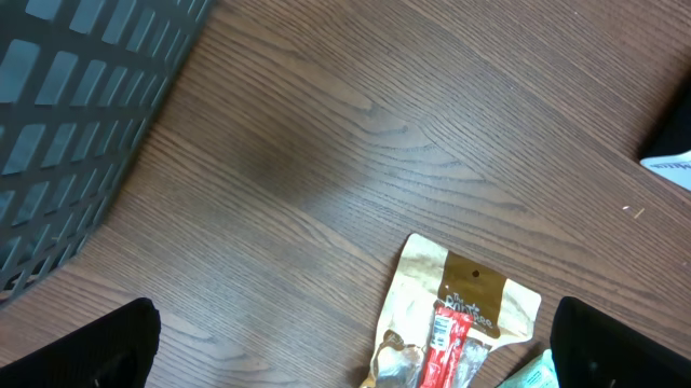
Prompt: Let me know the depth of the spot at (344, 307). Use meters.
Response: 0.360 meters

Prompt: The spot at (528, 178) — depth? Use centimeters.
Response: 34.4 centimeters

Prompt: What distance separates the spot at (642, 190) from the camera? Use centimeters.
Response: 35.2 centimeters

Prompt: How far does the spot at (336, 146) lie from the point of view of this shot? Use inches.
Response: 13.0 inches

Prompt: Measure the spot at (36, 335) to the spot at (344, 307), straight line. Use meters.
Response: 0.313 meters

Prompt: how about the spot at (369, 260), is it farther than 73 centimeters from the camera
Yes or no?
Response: no

